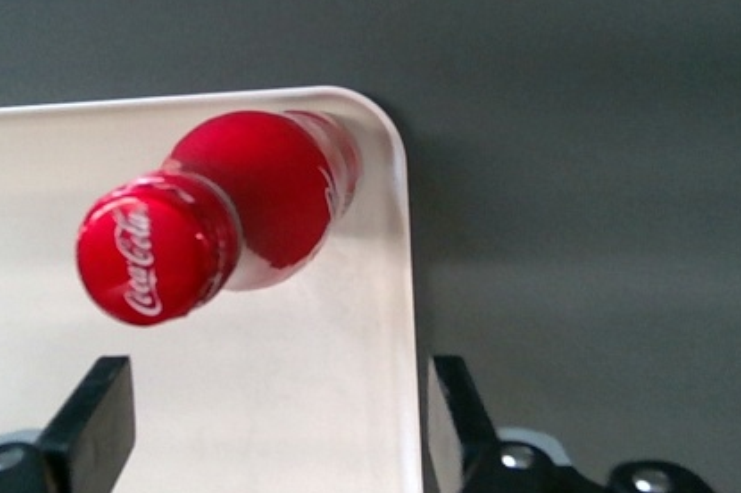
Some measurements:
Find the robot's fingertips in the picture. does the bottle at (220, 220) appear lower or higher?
higher
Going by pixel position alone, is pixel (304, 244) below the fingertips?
no
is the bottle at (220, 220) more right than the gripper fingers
no
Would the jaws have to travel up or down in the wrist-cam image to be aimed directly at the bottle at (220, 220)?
up
